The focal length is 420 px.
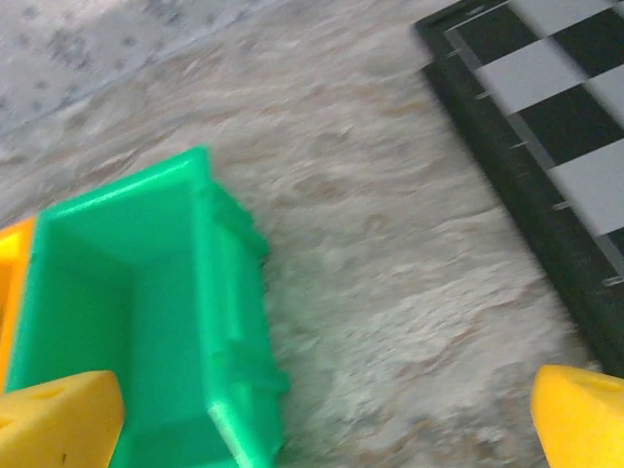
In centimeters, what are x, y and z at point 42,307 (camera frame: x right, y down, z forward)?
(-14.9, 4.1, 23.5)

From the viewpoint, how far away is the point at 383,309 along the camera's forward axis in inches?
9.58

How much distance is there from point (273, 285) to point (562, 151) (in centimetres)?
18.1

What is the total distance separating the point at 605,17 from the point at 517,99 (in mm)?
69

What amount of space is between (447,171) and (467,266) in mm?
66

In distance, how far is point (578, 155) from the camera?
199mm

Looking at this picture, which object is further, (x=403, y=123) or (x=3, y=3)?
(x=3, y=3)

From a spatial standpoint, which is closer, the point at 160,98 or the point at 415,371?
the point at 415,371

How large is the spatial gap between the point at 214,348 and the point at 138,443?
4.91 inches

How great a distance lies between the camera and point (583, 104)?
209mm

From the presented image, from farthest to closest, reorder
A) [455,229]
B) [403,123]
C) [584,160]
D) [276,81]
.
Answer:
[276,81] > [403,123] > [455,229] > [584,160]

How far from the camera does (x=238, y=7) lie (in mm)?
432

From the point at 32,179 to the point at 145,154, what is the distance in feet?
0.455

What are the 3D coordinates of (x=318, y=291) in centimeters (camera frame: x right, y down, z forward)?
(0.4, 3.5, 26.3)

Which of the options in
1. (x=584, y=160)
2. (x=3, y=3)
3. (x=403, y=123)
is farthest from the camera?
(x=3, y=3)

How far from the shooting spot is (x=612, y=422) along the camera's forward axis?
68 millimetres

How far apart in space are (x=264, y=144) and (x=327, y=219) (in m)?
0.093

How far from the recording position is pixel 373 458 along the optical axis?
212mm

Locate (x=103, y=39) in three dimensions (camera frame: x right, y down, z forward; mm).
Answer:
(-216, -202, 437)

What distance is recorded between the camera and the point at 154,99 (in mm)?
412

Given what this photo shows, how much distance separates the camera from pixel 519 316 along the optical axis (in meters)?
0.216

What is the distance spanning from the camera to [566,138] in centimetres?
20.5

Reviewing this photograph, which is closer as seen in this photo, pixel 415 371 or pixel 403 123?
pixel 415 371
